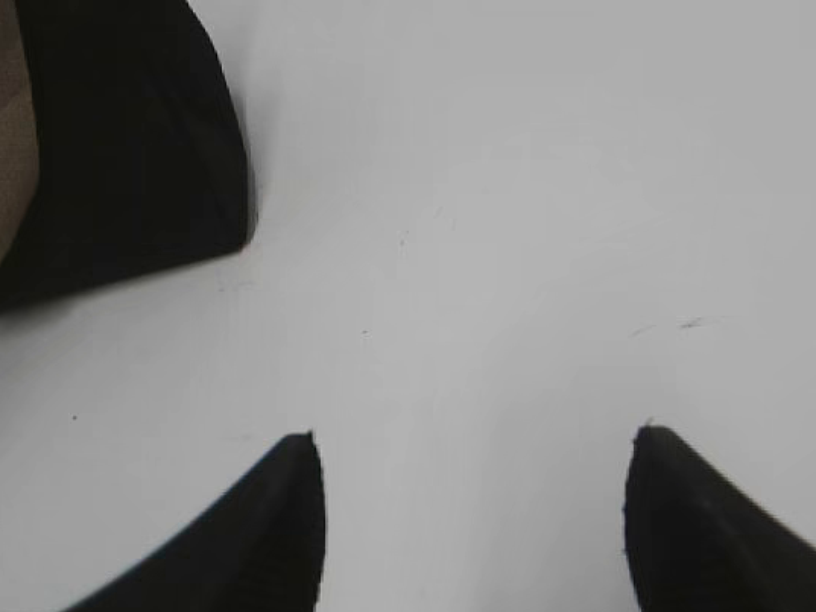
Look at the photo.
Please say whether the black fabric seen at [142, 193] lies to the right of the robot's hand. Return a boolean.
False
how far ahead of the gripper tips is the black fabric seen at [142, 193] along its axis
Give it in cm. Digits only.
30
